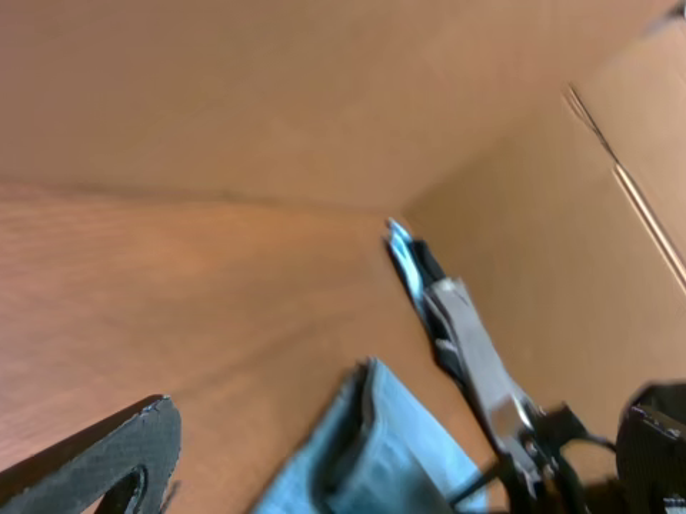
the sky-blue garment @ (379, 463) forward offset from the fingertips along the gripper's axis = 18 cm.
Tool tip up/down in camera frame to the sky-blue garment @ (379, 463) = Down.
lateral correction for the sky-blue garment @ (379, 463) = Left.
